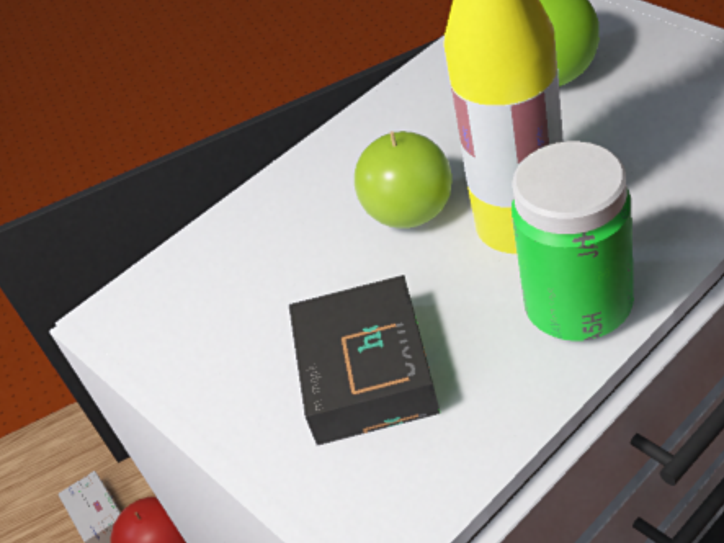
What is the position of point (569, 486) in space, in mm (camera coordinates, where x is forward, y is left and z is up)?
(562, -112, -116)

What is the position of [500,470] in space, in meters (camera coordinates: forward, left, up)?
(0.541, -0.072, -0.103)

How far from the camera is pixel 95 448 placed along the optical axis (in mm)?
1239

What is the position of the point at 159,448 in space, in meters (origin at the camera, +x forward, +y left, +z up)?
(0.651, 0.123, -0.108)

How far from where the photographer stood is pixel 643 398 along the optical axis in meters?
0.581

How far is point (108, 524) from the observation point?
1119 millimetres

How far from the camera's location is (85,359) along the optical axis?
0.656 m

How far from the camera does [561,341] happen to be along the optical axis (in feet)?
1.937

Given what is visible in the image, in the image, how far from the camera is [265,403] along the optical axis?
604mm

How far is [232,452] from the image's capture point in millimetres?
585

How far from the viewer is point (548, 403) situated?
56.3 centimetres

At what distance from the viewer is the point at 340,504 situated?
0.547 m
